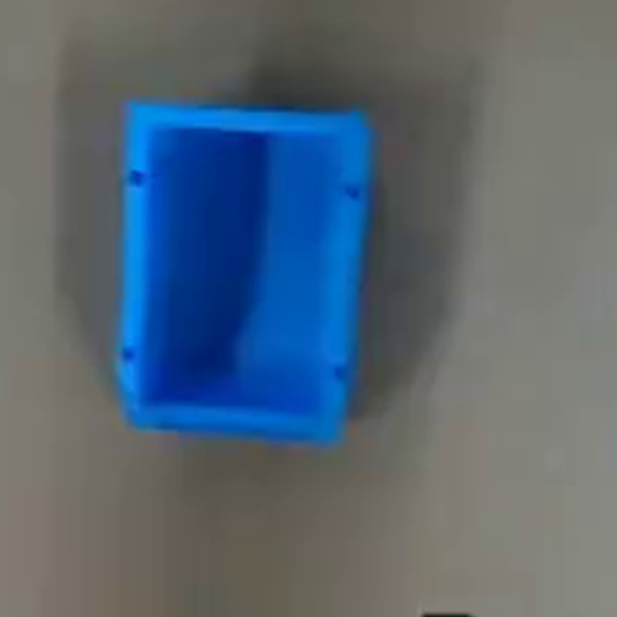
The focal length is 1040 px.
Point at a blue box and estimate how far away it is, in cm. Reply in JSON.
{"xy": [247, 201], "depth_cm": 56.7}
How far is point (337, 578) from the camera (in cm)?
60.6
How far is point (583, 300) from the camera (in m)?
0.560
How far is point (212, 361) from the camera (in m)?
0.587
